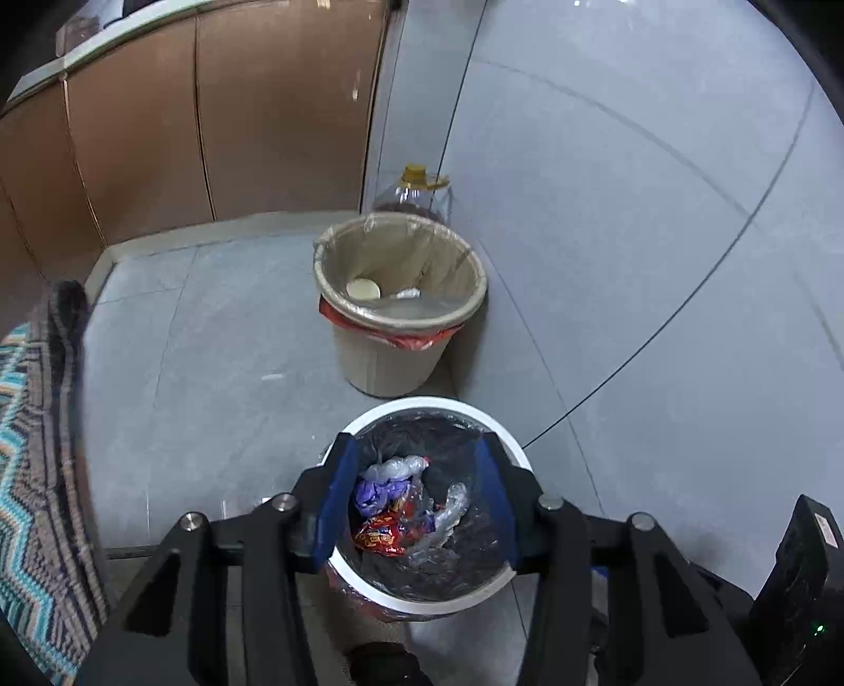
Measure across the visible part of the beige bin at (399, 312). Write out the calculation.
True size ≈ 25.8 cm
Edges: (331, 324), (484, 269)
Size in the image = sqrt((484 - 331)^2 + (324 - 269)^2) = 163 px
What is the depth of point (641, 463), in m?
0.245
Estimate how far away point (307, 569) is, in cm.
6.3
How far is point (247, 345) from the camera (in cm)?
66.1
